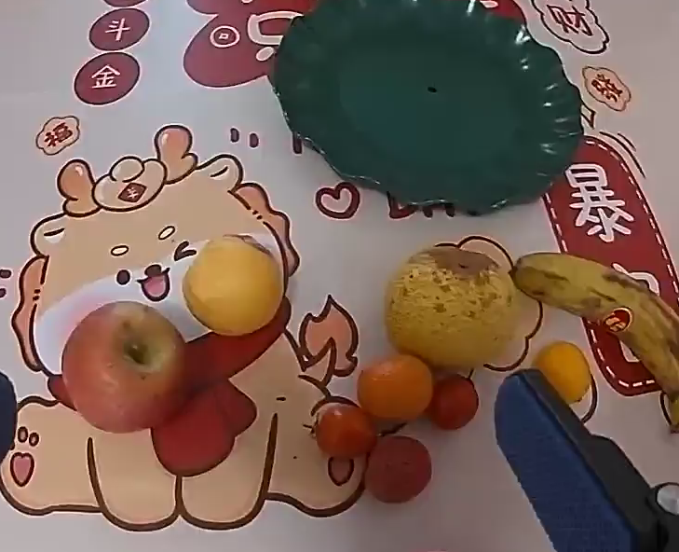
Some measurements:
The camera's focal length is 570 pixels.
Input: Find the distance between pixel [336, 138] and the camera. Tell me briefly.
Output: The z-distance from the camera to pixel [336, 138] is 0.377 metres.
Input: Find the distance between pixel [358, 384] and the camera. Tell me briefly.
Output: The z-distance from the camera to pixel [358, 384] is 0.290 metres.
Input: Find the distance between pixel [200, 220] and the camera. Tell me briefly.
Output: The z-distance from the camera to pixel [200, 220] is 0.355 metres.
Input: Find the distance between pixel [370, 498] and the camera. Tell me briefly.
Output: The z-distance from the camera to pixel [370, 498] is 0.284 metres.
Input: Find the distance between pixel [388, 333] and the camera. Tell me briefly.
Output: The z-distance from the camera to pixel [388, 333] is 0.305 metres.
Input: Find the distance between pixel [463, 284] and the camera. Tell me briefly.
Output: The z-distance from the camera to pixel [463, 284] is 0.282 metres.
